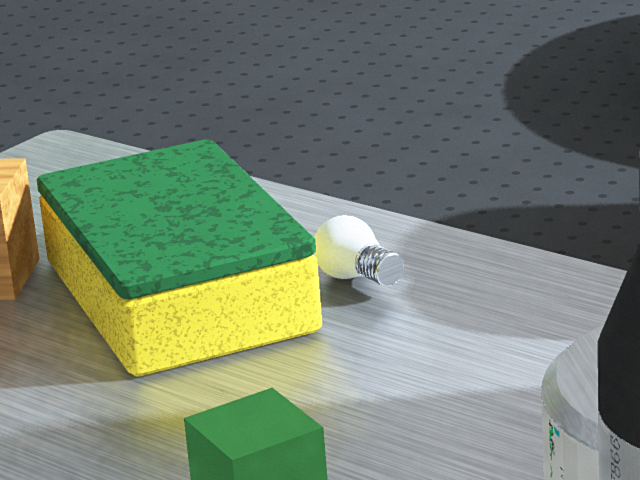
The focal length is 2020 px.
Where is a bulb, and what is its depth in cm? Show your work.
Location: (355, 252)
Opposite edges: (355, 276), (363, 222)
Span in the image = √((363 - 355)² + (276 - 222)²) = 55 px
Actual span ≈ 1.9 cm
Distance = focal length · actual span / span in the image = 2020 · 1.9 / 55 = 69.8 cm
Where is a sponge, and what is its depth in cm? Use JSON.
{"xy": [179, 256], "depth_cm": 63.9}
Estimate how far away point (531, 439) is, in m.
0.588
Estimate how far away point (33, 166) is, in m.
0.807
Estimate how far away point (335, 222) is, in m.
0.685
